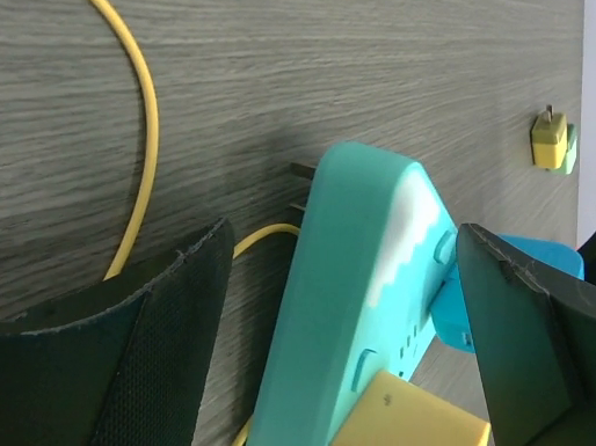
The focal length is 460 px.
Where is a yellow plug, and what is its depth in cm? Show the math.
Location: (549, 133)
Edges: (549, 107), (549, 168)
Size in the image = 168 − 107 = 61 px
True size ≈ 6.2 cm
Distance from the camera = focal length × true size / size in the image = 460 × 6.2 / 61 = 46.8 cm
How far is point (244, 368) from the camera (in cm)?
16.3
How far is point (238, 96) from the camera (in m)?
0.15
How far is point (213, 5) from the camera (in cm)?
14.2
